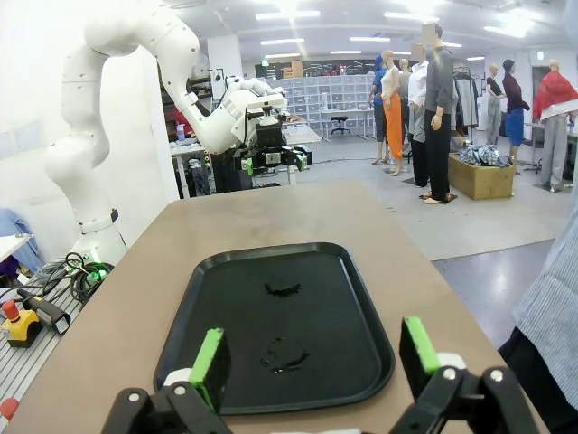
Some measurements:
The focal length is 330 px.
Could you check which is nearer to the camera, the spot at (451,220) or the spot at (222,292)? spot at (222,292)
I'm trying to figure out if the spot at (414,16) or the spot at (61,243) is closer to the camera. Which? spot at (61,243)
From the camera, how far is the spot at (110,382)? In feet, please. 1.1
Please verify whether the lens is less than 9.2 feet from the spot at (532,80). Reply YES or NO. NO
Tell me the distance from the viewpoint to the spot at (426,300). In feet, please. 1.3
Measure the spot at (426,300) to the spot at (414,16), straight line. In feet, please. 19.9
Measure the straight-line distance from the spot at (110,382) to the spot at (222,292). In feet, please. 0.7
